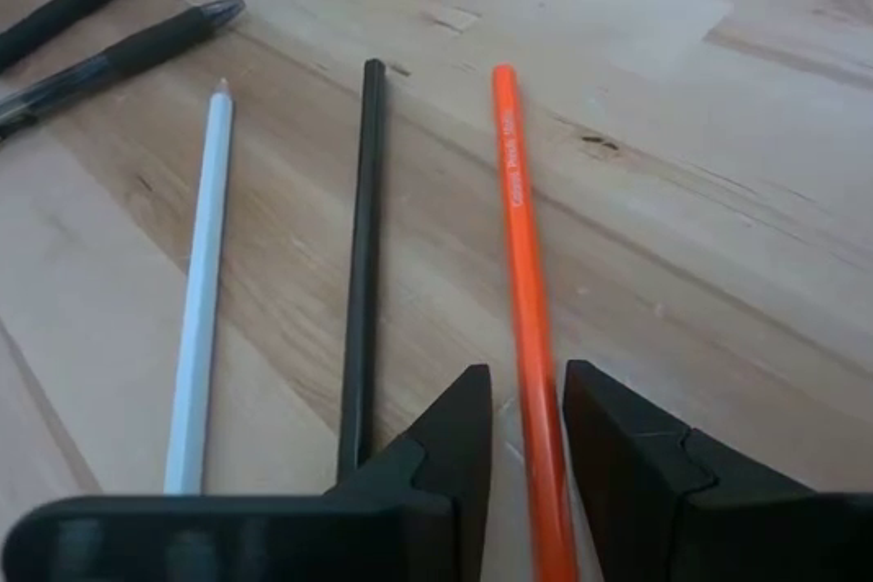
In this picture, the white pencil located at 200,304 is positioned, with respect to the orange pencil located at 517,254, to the left.
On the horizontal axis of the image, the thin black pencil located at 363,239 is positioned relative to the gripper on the left.
